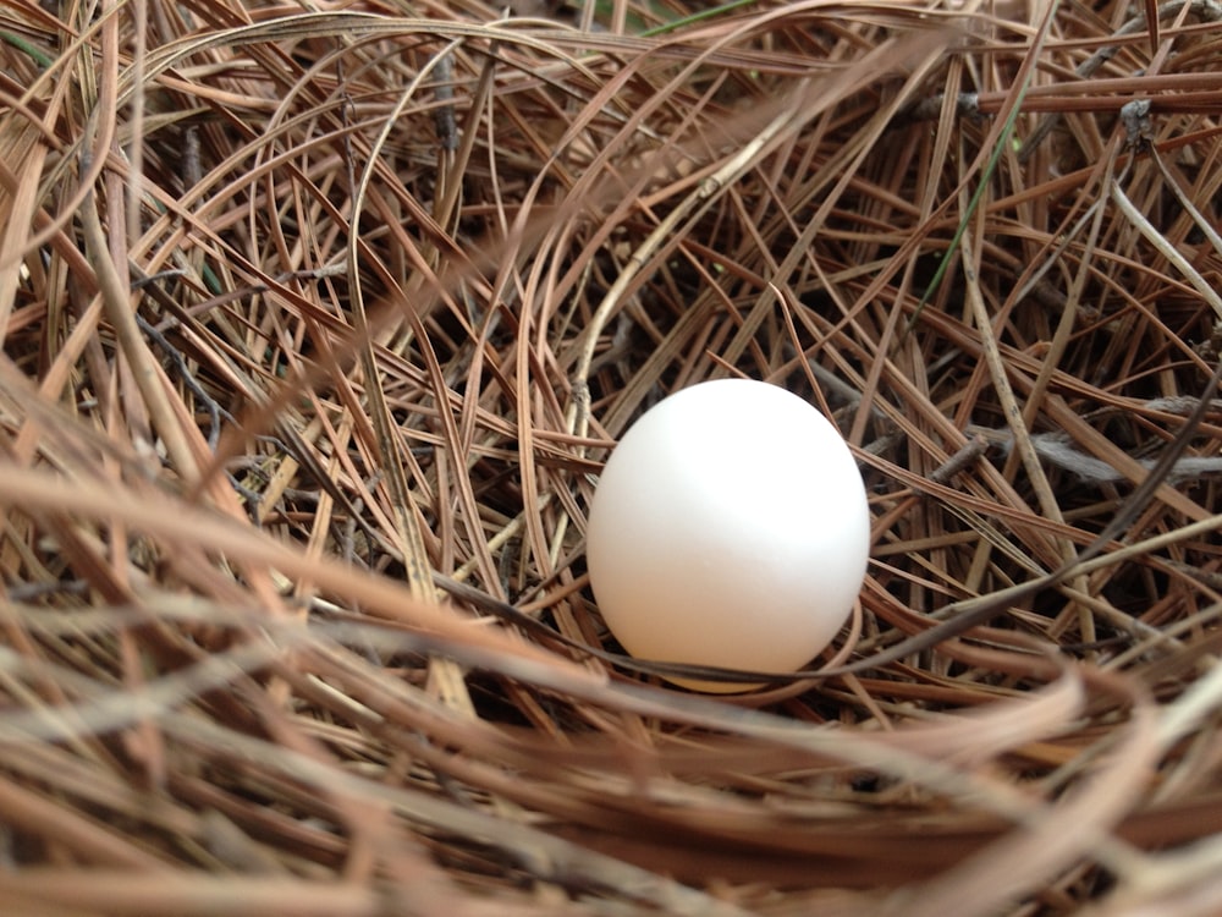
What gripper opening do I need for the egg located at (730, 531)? About 2.4 centimeters across.
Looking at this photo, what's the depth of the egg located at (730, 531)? About 11.7 centimeters from the camera.
